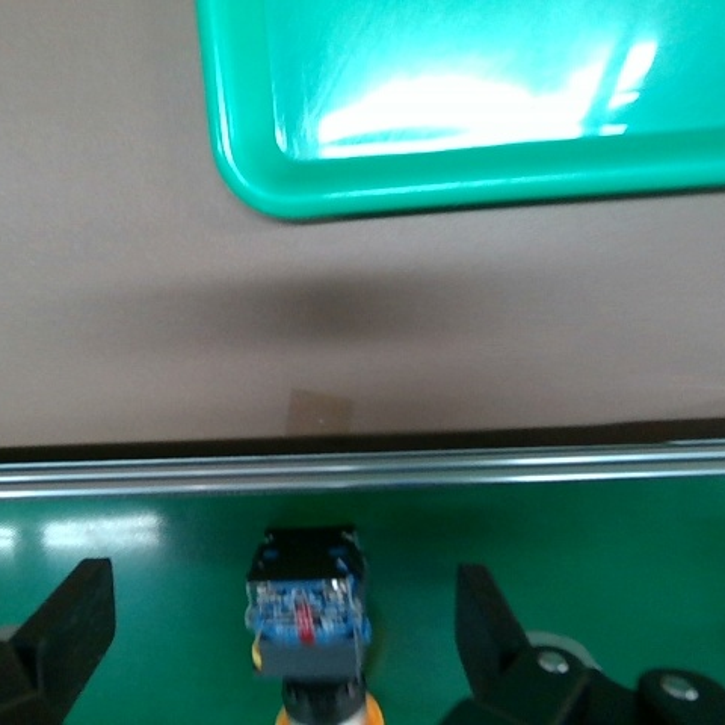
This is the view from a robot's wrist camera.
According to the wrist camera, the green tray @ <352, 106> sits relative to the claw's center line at 15.3 cm up.
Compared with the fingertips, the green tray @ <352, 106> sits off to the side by 2.1 cm right.
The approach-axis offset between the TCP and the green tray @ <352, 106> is 8.3 cm.
